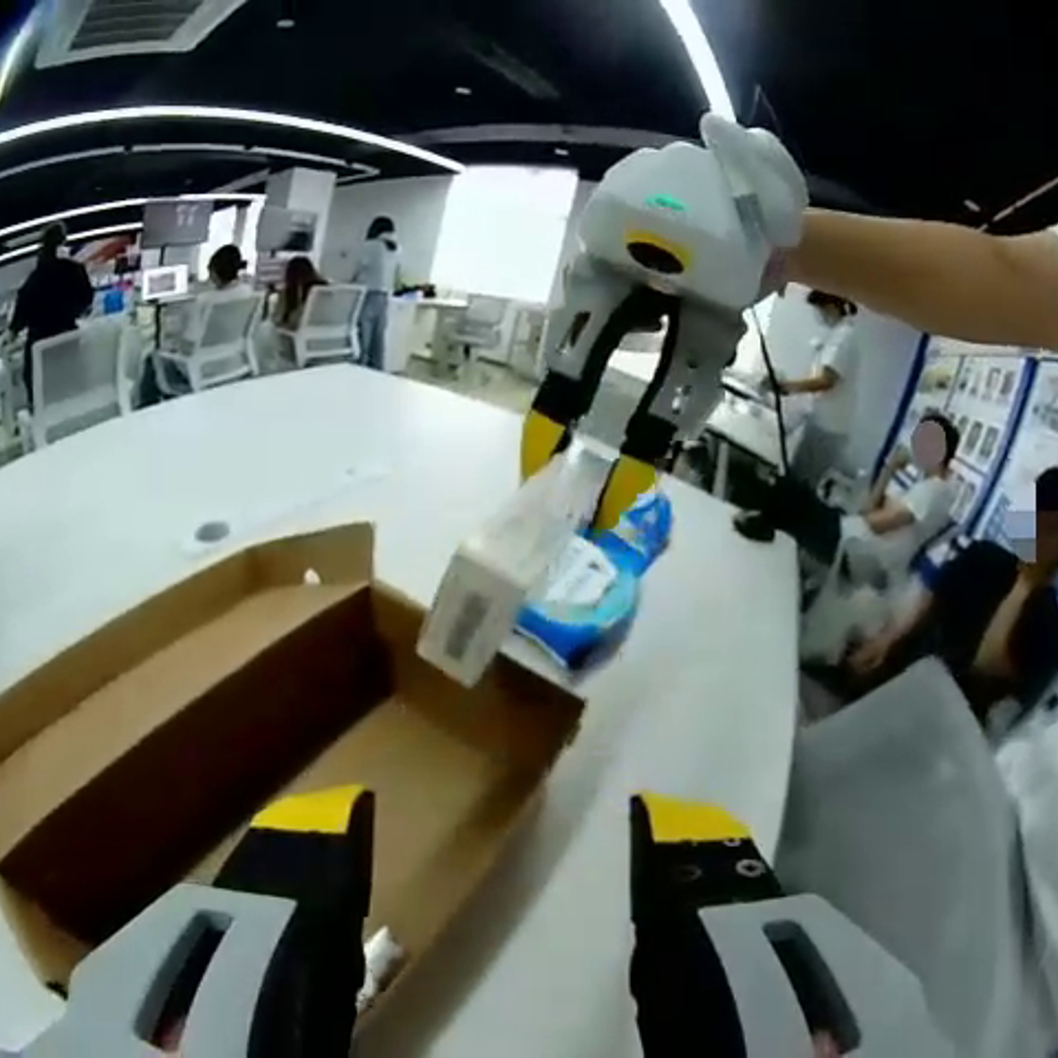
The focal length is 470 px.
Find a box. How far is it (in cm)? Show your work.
Pixel: (501, 567)
Endpoints: (475, 531), (544, 579)
Span in the image = √((544 − 475)² + (579 − 531)²) = 84 px
True span ≈ 2.7 cm
Distance from the camera = focal length × true span / span in the image = 470 × 2.7 / 84 = 15.1 cm
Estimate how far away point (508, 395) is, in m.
3.989
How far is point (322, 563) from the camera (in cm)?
32.1
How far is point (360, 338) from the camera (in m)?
3.012
